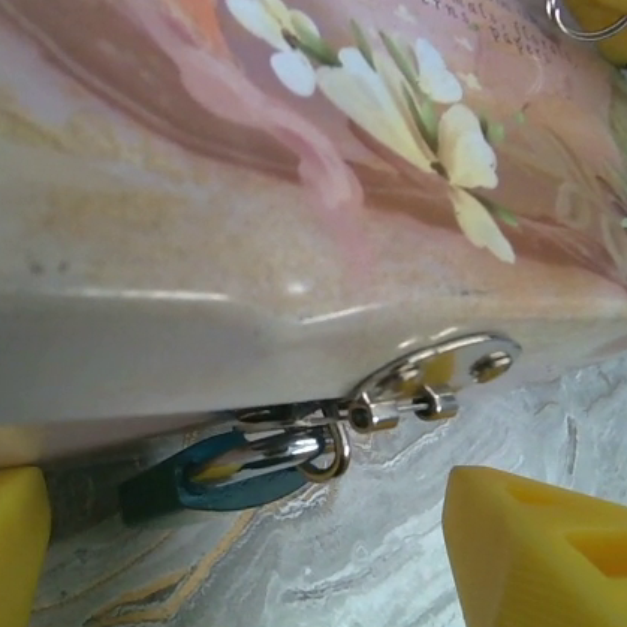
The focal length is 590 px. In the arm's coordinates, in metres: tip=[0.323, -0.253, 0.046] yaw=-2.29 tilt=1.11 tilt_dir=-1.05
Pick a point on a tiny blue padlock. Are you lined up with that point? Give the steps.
Tiny blue padlock: pixel (207, 476)
Spot straight below the gripper: (244, 500)
Error right in the image: about -0.006 m
Error up in the image: about 0.004 m
Image right, in the arm's axes = (cos(yaw), sin(yaw)) = (cos(-2.29), sin(-2.29)) = (-0.659, -0.752)
Image up, in the arm's axes = (-sin(yaw), cos(yaw)) = (0.752, -0.659)
Move = error right * image right + error up * image up = -0.006 * (-0.659, -0.752) + 0.004 * (0.752, -0.659) = (0.007, 0.002) m
Goal = tip + move = (0.323, -0.253) + (0.007, 0.002) = (0.330, -0.251) m
Distance to move = sqrt(0.007^2 + 0.002^2) = 0.007 m
Lined up (within 0.02 m)? 0.007 < 0.02, so yes
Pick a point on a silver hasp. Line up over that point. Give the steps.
Silver hasp: pixel (431, 376)
Spot straight below the gripper: (244, 500)
Error right in the image: about 0.000 m
Error up in the image: about 0.006 m
Image right, in the arm's axes = (cos(yaw), sin(yaw)) = (cos(-2.29), sin(-2.29)) = (-0.659, -0.752)
Image up, in the arm's axes = (-sin(yaw), cos(yaw)) = (0.752, -0.659)
Move = error right * image right + error up * image up = 0.000 * (-0.659, -0.752) + 0.006 * (0.752, -0.659) = (0.005, -0.004) m
Goal = tip + move = (0.323, -0.253) + (0.005, -0.004) = (0.328, -0.257) m
Distance to move = sqrt(0.005^2 + (-0.004)^2) = 0.006 m
Lined up before the move (within 0.02 m)? 0.006 < 0.02, so yes
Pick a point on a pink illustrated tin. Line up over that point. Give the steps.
Pink illustrated tin: pixel (124, 144)
Spot straight below the gripper: (244, 500)
Error right in the image: about -0.045 m
Error up in the image: about 0.006 m
Image right, in the arm's axes = (cos(yaw), sin(yaw)) = (cos(-2.29), sin(-2.29)) = (-0.659, -0.752)
Image up, in the arm's axes = (-sin(yaw), cos(yaw)) = (0.752, -0.659)
Move = error right * image right + error up * image up = -0.045 * (-0.659, -0.752) + 0.006 * (0.752, -0.659) = (0.034, 0.030) m
Goal = tip + move = (0.323, -0.253) + (0.034, 0.030) = (0.357, -0.223) m
Distance to move = sqrt(0.034^2 + 0.030^2) = 0.045 m
Lined up before the move (within 0.02 m)? 0.045 >= 0.02, so no
